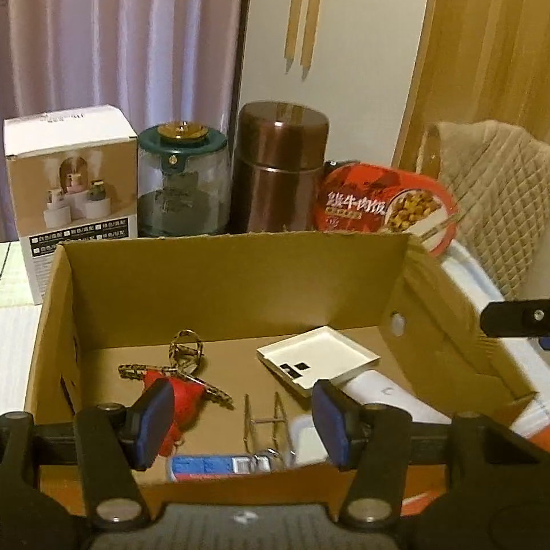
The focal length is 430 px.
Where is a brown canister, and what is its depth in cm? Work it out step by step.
Pixel: (279, 153)
Opposite edges: (234, 164), (323, 174)
Size in pixels = √((323 − 234)² + (174 − 164)²) = 90 px
True size ≈ 10.7 cm
Distance from the camera = focal length × true size ÷ size in pixels = 430 × 10.7 ÷ 90 = 51.1 cm
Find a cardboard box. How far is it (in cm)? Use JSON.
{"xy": [56, 153], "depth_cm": 35.9}
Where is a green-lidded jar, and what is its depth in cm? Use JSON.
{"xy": [184, 163], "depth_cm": 43.3}
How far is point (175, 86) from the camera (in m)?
1.229
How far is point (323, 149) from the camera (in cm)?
48.5
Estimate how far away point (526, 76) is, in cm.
62.0
